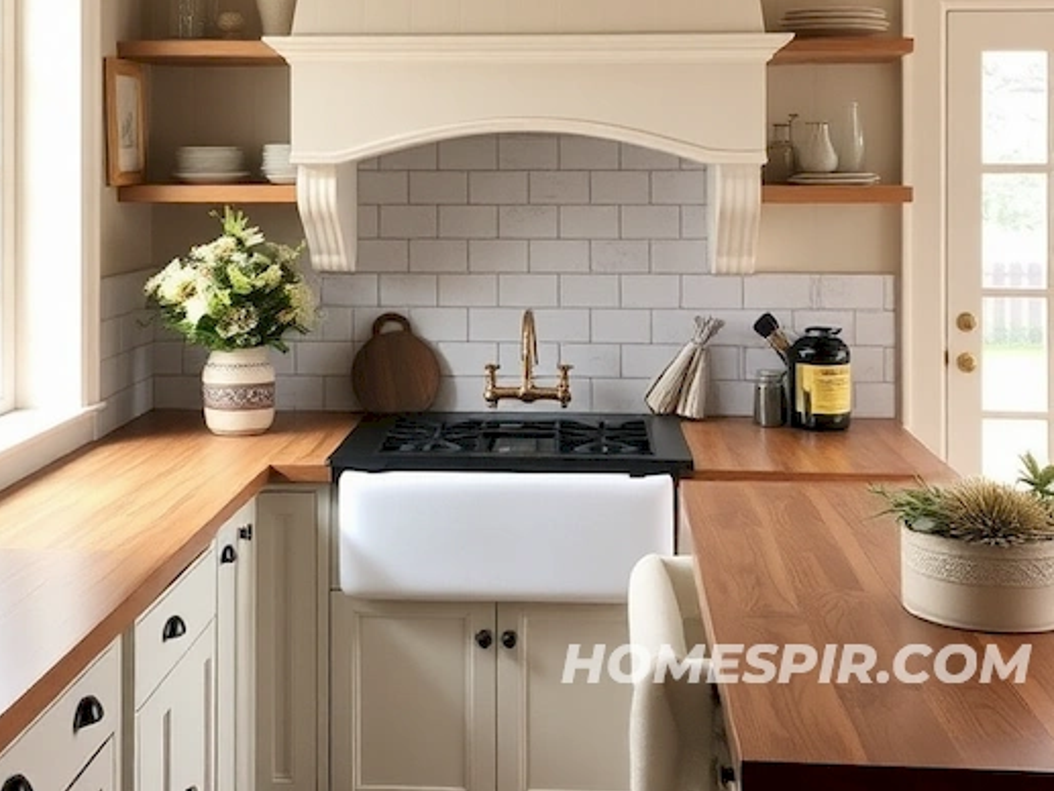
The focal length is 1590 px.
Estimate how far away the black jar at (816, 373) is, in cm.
424.2
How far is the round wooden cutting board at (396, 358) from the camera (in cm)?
452.0
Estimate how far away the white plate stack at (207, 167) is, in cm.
447.3
